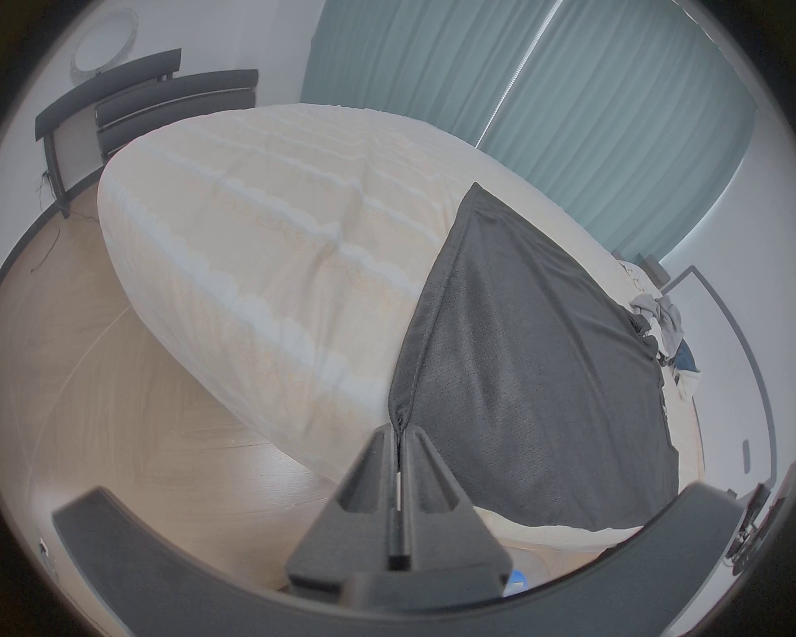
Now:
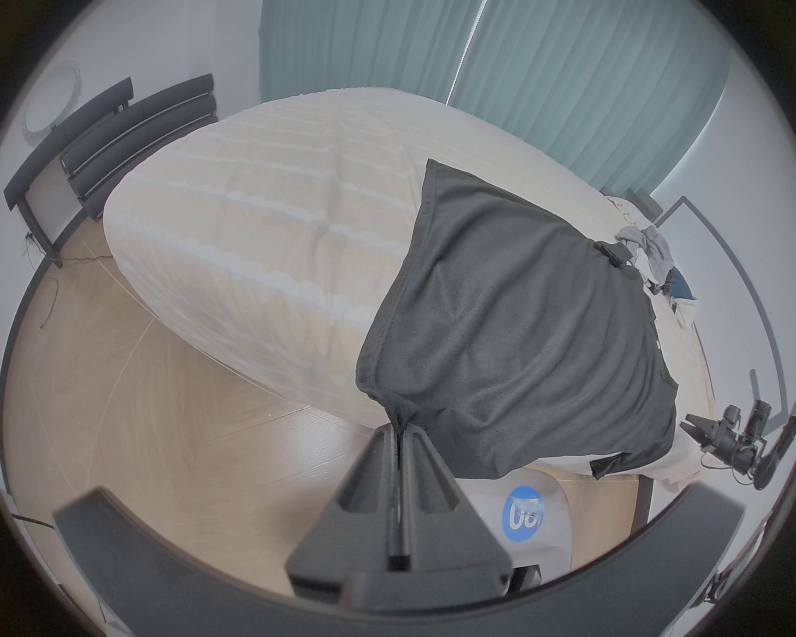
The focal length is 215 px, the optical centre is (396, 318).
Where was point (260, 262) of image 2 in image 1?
[234, 276]
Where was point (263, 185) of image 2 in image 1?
[270, 179]
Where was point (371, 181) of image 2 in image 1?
[401, 203]
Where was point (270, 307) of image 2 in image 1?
[234, 346]
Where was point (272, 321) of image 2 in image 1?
[234, 365]
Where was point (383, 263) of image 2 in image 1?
[406, 312]
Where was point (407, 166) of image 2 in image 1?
[442, 195]
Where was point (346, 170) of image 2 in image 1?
[374, 184]
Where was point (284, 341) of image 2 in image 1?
[248, 394]
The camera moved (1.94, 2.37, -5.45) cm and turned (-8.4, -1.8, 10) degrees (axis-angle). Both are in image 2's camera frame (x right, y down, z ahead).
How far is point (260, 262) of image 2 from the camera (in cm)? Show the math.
Same point in image 1: (234, 276)
Lens distortion: too large to triangulate
Depth by eye: about 16.0 cm
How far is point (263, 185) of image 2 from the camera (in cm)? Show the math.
Same point in image 1: (270, 179)
Lens distortion: too large to triangulate
Depth by eye: about 19.8 cm
